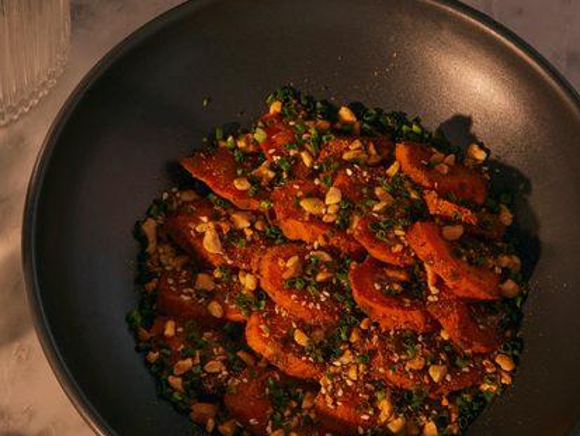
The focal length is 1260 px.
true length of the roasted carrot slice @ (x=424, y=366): 4.1 cm.
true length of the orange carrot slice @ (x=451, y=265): 4.1 cm.
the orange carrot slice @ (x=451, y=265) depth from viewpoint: 46.4 cm.
